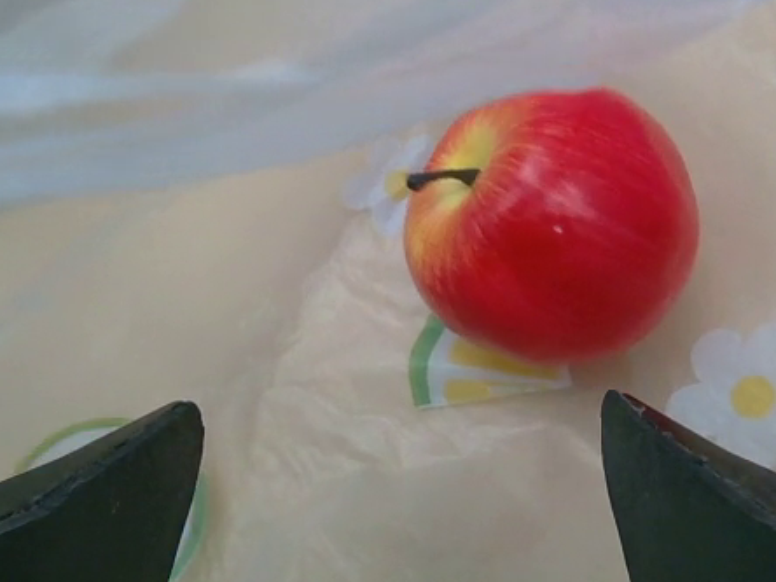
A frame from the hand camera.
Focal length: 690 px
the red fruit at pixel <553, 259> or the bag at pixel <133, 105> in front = red fruit
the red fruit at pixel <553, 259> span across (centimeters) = 8.1
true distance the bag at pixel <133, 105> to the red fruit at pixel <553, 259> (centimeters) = 24.1
